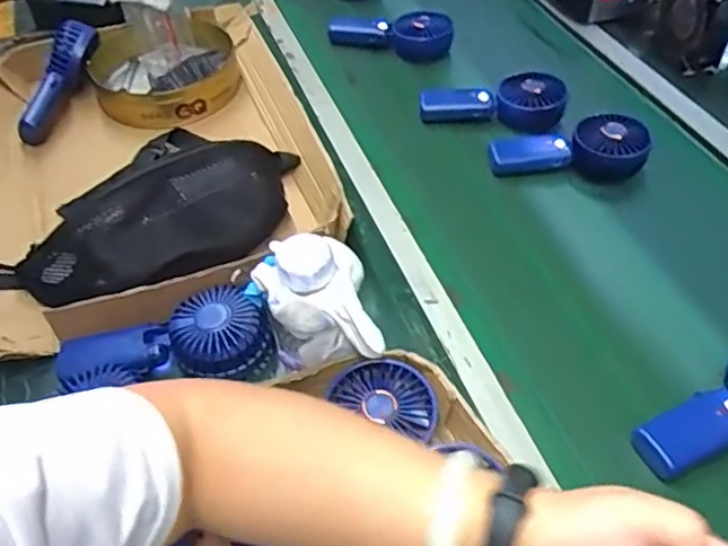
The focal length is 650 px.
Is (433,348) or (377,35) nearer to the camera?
(433,348)

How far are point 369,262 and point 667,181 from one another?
0.364 meters

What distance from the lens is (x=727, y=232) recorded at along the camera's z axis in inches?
28.83

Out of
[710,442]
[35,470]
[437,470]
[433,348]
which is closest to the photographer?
[35,470]

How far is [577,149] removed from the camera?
0.757 m

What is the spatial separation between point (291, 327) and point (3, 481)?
9.13 inches

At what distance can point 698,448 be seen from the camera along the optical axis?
513mm

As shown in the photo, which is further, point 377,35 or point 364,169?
point 377,35

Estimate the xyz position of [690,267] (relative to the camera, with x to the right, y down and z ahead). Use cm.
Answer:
(38.0, -0.6, 76.2)

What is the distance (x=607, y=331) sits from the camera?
85.3 cm

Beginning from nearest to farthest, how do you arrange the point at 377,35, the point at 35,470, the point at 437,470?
the point at 35,470 < the point at 437,470 < the point at 377,35

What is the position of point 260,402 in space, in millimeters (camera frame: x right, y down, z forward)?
(-60, 75, 376)

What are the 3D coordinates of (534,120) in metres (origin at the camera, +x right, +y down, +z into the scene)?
(0.212, -0.190, 0.812)

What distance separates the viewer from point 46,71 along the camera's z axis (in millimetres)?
798

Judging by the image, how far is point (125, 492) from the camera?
305 millimetres

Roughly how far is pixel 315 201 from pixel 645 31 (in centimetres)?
63.0

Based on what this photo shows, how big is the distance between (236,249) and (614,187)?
1.463 feet

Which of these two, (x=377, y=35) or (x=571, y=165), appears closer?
(x=571, y=165)

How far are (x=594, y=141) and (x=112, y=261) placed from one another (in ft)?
1.786

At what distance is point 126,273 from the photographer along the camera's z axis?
0.602 m

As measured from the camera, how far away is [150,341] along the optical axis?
0.562 metres

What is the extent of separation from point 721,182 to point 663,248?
0.318 feet

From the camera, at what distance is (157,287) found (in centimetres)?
56.6
